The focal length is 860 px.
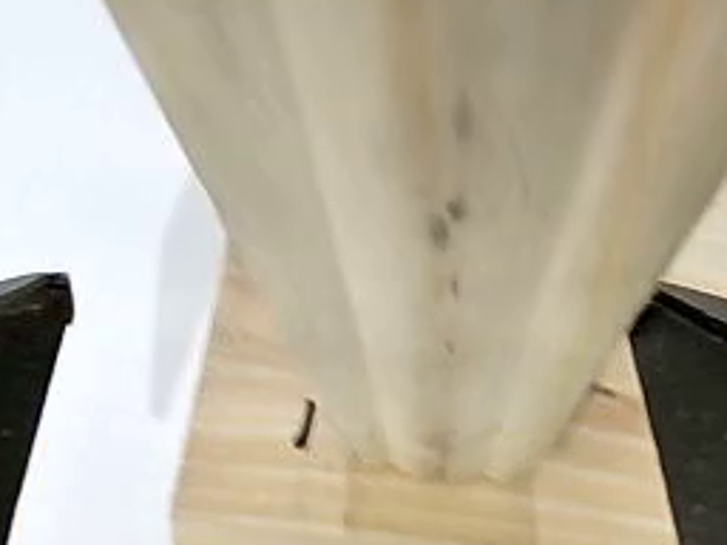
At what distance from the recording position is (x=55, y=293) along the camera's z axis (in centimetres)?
9.8

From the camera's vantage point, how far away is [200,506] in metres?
0.163

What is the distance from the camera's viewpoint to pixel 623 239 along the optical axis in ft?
0.230

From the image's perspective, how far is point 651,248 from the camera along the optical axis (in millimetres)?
73

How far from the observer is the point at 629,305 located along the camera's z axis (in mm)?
83

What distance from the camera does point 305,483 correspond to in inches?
6.50

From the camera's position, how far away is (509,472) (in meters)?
0.157

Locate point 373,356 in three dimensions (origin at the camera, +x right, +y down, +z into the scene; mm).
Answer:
(1, 9, 98)

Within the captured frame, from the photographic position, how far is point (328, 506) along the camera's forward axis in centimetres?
16.3

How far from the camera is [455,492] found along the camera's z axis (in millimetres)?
164
